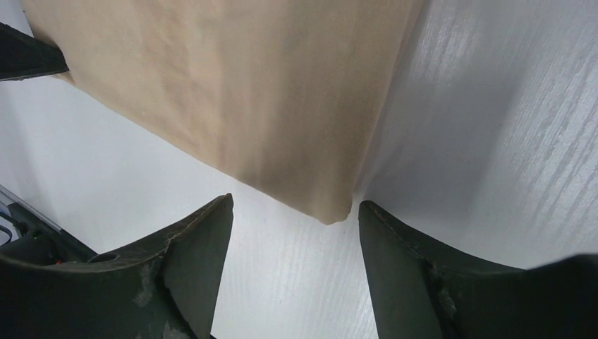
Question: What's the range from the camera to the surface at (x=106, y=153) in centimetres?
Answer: About 25.7 cm.

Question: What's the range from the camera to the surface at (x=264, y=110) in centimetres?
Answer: About 15.0 cm.

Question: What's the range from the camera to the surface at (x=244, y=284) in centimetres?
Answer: About 22.8 cm.

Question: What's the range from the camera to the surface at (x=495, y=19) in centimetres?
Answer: About 9.8 cm.

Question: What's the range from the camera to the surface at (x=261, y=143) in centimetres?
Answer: About 16.0 cm.

